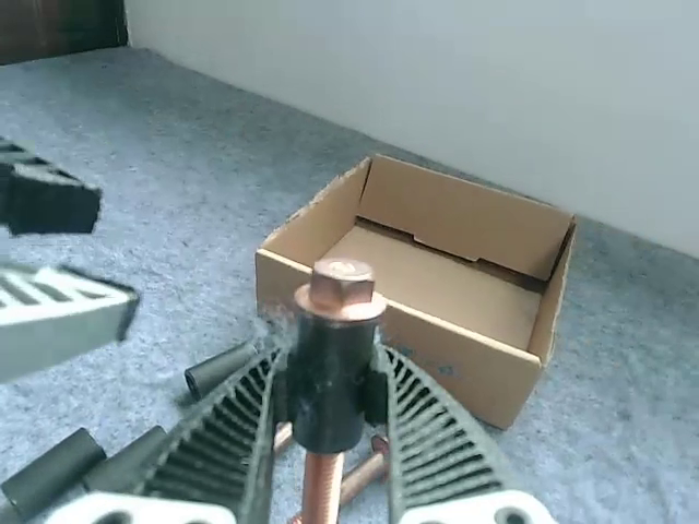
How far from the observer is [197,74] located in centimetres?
62.0

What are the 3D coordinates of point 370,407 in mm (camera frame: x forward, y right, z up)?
(112, 2, -33)

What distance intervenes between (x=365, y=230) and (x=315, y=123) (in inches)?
8.40

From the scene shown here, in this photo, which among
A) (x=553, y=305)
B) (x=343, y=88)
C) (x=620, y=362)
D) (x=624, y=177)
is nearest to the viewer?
(x=553, y=305)

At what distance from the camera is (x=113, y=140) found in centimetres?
45.5

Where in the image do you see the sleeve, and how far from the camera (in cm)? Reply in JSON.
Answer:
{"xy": [329, 347], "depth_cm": 10.4}

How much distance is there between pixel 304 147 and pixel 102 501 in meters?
0.448

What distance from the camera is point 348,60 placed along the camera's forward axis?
504 mm

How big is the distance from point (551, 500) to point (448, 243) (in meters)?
0.182

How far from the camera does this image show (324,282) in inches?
4.06

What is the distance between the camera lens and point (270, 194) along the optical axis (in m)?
0.409

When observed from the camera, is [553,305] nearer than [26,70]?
Yes

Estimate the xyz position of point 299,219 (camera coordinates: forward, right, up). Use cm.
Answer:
(29.5, -3.7, 2.6)

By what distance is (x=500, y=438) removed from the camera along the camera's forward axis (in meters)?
0.246

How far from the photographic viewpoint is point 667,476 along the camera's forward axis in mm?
239

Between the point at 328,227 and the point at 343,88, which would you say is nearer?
the point at 328,227

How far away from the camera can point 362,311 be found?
0.104 meters

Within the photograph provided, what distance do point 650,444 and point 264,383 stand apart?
234 mm
